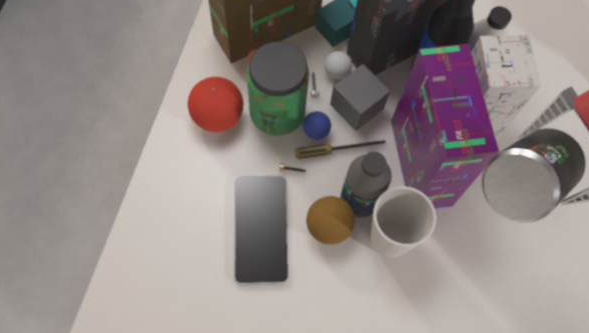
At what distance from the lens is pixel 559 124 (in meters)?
0.979

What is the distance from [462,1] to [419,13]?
8.7cm

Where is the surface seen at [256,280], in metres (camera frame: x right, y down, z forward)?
(-0.051, 0.155, 0.867)

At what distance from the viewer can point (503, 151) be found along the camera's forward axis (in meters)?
0.614

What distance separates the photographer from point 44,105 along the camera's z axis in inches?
70.38

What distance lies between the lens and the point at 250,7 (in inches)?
35.09

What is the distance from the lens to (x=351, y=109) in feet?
3.032

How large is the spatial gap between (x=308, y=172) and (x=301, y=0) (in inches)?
10.09

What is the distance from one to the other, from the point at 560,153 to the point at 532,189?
0.053m

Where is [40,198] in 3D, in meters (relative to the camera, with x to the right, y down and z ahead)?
(-0.674, 0.085, 1.687)

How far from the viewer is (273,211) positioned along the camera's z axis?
0.903m

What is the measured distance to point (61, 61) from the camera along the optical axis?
1.841 meters

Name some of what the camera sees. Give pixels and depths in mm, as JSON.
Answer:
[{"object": "block", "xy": [335, 21], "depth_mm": 978}, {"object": "screwdriver", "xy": [328, 149], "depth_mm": 933}, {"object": "cup", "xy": [401, 221], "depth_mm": 899}, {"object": "ball", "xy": [317, 125], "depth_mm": 919}]

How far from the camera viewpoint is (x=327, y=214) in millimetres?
844

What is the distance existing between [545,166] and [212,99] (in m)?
0.468
